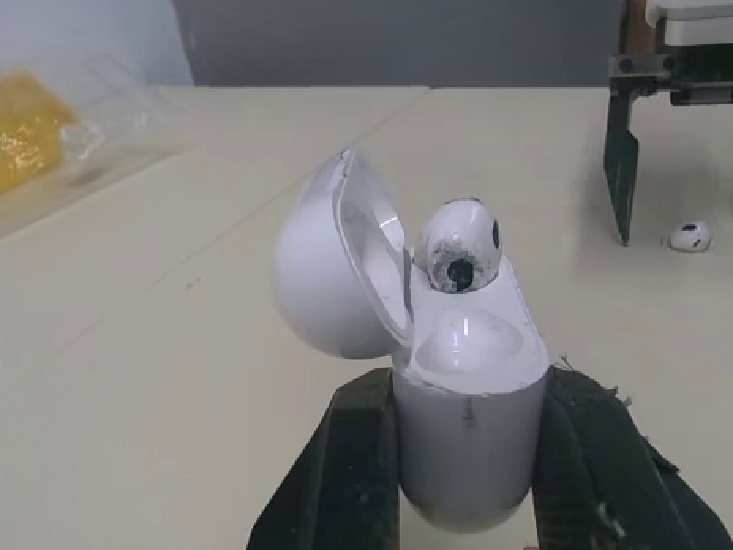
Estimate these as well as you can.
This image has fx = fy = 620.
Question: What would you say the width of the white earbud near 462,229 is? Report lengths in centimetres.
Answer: 1.1 cm

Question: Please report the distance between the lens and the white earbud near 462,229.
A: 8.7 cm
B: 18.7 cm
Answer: A

